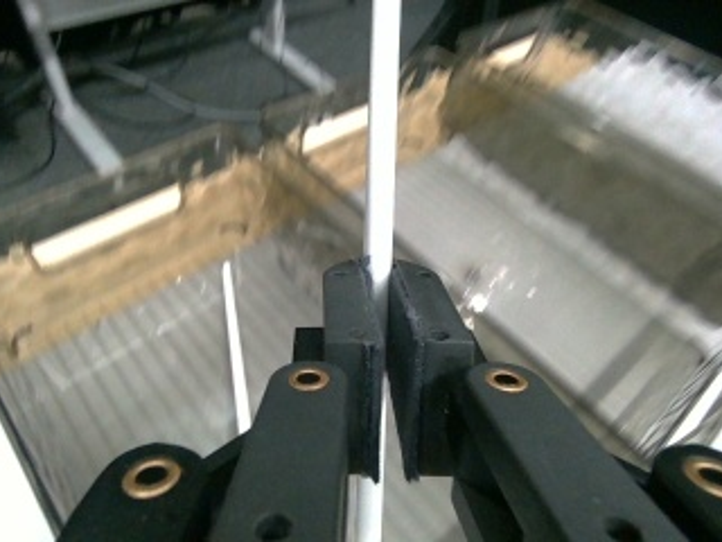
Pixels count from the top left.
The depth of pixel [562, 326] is 30.7 centimetres.
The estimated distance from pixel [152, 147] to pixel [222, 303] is 125.7 centimetres.
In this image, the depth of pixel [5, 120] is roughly 111.7 centimetres.
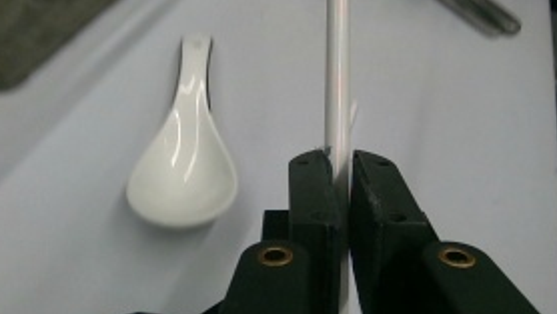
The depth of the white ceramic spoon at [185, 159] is 20.0 centimetres.
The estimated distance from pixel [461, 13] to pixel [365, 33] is 7.7 centimetres.
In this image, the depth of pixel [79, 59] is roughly 23.9 centimetres.
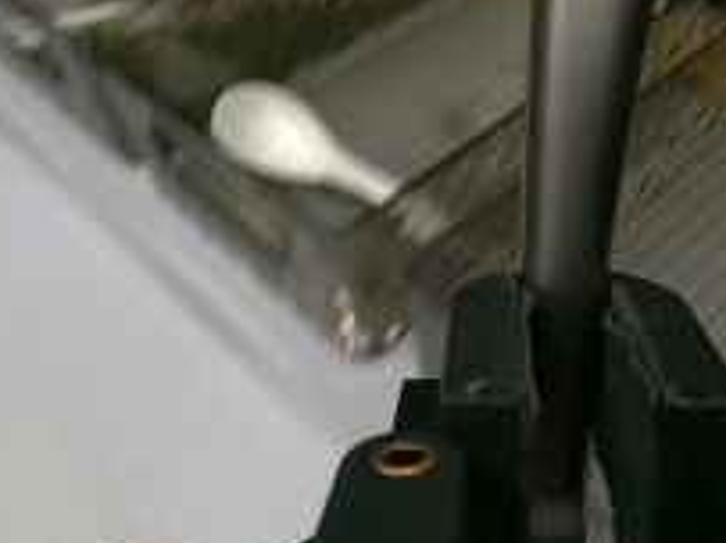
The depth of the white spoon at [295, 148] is 36.7 centimetres.
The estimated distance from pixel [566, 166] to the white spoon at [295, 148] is 29.0 centimetres.
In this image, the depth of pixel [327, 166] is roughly 36.2 centimetres.
